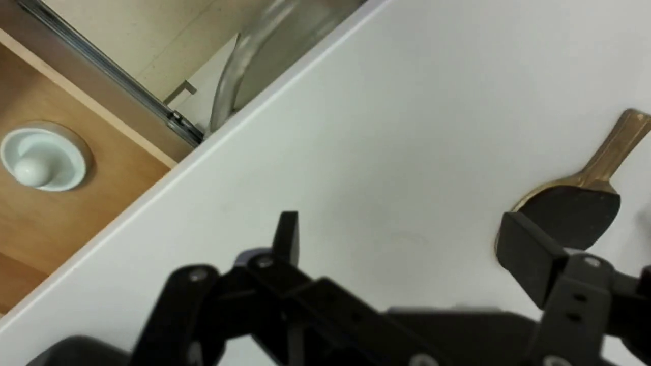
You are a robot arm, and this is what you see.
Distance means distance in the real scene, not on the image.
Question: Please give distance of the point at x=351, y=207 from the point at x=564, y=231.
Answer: 29.1 cm

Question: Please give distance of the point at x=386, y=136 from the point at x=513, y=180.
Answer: 17.6 cm

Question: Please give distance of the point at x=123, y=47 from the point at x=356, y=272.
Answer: 95.2 cm

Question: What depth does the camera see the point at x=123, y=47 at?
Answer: 103.8 cm

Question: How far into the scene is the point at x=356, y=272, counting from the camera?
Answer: 50.1 cm

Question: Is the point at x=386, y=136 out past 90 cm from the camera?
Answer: no

